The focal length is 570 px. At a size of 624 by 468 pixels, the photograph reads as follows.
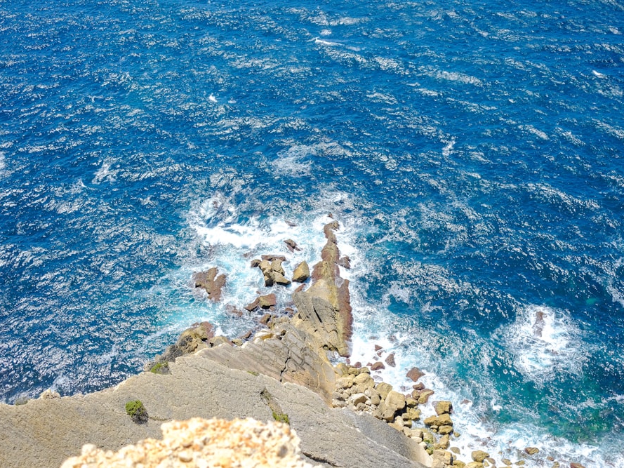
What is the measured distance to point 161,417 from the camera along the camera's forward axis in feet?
202

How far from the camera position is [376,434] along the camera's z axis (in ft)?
232

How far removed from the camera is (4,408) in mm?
56065

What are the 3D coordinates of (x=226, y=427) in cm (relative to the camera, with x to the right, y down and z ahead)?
(-581, 1317, 3877)

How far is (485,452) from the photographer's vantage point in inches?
2900

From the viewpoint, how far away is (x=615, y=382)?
7959 centimetres

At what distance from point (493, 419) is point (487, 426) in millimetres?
1342

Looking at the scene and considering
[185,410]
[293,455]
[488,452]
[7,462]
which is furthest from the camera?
[488,452]

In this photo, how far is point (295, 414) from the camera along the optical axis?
6723 cm

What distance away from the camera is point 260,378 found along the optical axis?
70489mm

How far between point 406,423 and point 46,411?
146ft

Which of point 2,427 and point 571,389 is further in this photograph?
point 571,389

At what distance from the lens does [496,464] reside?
72.7 m

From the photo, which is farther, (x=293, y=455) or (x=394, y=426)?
(x=394, y=426)

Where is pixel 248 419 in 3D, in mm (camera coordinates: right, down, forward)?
(-4512, 13114, 40367)

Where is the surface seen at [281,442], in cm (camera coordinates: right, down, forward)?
(-204, 1377, 3768)

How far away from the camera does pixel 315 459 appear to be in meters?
62.4

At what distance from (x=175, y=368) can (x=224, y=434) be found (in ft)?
102

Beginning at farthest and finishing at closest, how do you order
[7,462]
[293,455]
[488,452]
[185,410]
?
[488,452]
[185,410]
[7,462]
[293,455]

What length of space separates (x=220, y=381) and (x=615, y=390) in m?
54.0

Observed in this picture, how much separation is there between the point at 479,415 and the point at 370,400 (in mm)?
14871

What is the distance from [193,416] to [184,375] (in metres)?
5.86

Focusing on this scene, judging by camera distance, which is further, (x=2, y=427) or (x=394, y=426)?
(x=394, y=426)
